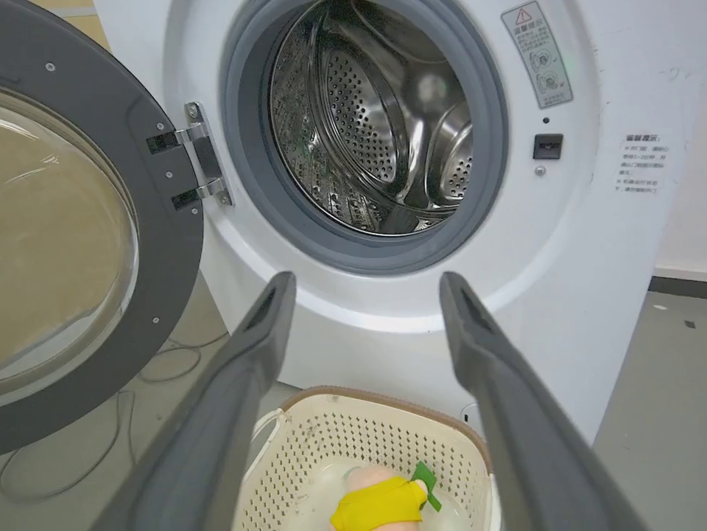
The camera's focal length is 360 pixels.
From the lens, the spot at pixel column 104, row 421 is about 754 mm away.
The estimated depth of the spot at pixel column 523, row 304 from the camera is 382 mm.
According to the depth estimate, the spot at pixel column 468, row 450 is 449 mm from the camera.
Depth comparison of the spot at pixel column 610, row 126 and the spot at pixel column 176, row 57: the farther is the spot at pixel column 176, row 57.
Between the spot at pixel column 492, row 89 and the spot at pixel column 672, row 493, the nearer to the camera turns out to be the spot at pixel column 492, row 89.
